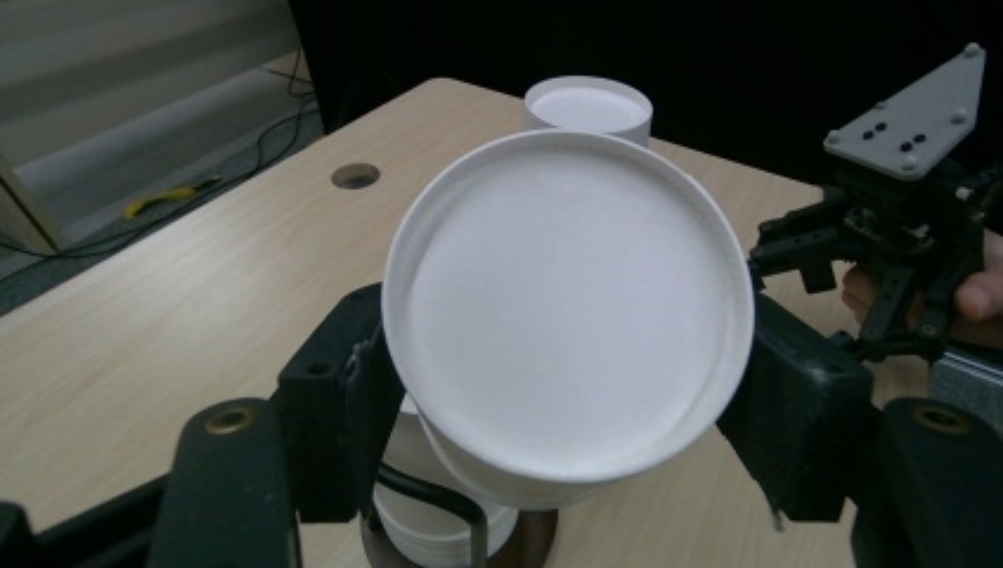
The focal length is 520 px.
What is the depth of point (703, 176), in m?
0.540
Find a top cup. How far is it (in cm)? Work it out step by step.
Position in the image: (580, 102)
Endpoints: (526, 97), (650, 116)
Apparent size = √((650 - 526)² + (116 - 97)²) = 125 px
Real size ≈ 5.3 cm
Distance from the camera = focal length · real size / apparent size = 520 · 5.3 / 125 = 22.0 cm
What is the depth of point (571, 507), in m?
0.291
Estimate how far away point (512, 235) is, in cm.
8.2
